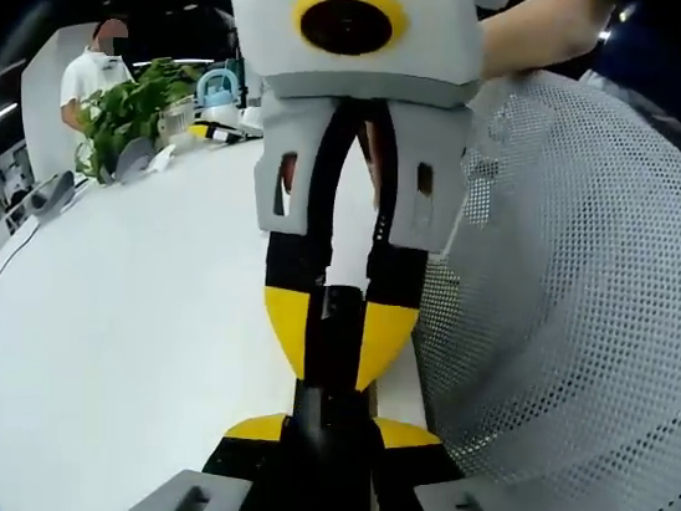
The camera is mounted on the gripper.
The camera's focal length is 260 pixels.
Given 30 cm, is pixel (214, 332) nearer the camera than that?
Answer: yes
What distance is pixel (434, 152) from the camera at? (Unit: cm) Round it. Number only.
Answer: 8
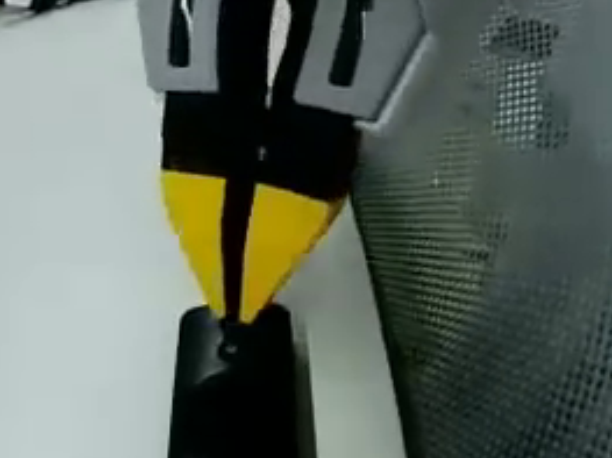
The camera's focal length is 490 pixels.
Given 69 cm, is pixel (117, 5) nearer the camera than that?
Answer: yes
What distance is pixel (357, 452) from the camera at? (Unit: cm) Round it. Number only.
Answer: 14
